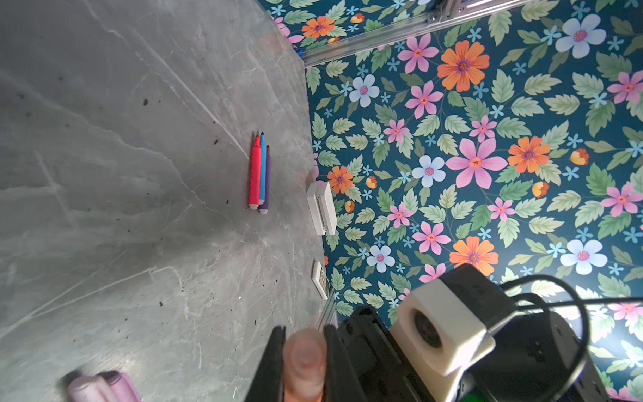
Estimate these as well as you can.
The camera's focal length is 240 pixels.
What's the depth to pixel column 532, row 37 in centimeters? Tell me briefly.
Roughly 63.0 centimeters from the viewpoint.
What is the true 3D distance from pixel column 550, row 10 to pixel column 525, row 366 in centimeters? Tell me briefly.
About 80.6 centimeters.
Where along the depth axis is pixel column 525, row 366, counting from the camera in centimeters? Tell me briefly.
17.6 centimeters.
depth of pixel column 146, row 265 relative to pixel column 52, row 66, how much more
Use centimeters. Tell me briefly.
Pixel column 146, row 265 is farther by 5.4 centimeters.
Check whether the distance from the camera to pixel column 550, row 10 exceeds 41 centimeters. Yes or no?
Yes.
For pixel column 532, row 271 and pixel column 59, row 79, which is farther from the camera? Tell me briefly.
Pixel column 532, row 271 is deeper.
